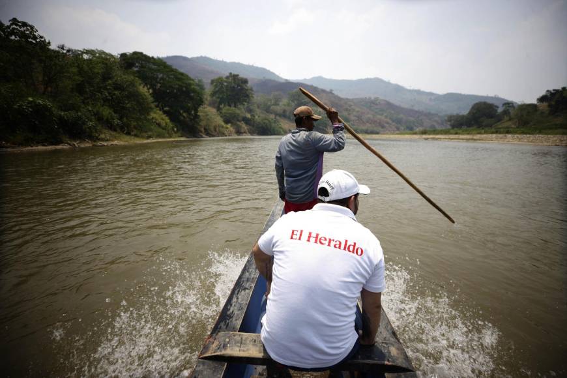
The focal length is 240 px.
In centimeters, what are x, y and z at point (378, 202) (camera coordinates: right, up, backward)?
(320, -45, -802)

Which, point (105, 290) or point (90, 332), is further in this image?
point (105, 290)

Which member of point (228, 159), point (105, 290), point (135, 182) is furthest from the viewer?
point (228, 159)

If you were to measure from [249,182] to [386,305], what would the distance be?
777cm

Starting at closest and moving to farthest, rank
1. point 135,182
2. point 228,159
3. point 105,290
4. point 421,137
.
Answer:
point 105,290, point 135,182, point 228,159, point 421,137

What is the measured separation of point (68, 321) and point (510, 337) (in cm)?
539

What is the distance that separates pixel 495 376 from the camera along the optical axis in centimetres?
247

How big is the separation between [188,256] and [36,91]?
87.5 feet

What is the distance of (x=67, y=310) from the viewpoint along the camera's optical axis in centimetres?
307

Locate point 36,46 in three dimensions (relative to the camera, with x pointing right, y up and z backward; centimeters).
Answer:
(-2111, 1216, -2030)

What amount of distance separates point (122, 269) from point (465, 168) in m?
19.1

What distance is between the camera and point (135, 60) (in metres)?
42.6

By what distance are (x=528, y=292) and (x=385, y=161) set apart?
9.58 ft

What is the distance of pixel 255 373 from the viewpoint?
1.92 m

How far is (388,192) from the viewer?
9.33m

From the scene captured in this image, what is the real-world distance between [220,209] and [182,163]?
9.11m

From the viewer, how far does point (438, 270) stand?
165 inches

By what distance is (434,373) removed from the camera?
2.47m

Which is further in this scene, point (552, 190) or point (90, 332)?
point (552, 190)

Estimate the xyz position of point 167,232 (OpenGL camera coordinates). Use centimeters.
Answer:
(-260, -98, -532)

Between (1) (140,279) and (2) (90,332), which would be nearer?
(2) (90,332)

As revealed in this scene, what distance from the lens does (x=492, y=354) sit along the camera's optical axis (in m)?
2.70

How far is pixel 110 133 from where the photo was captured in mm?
25250
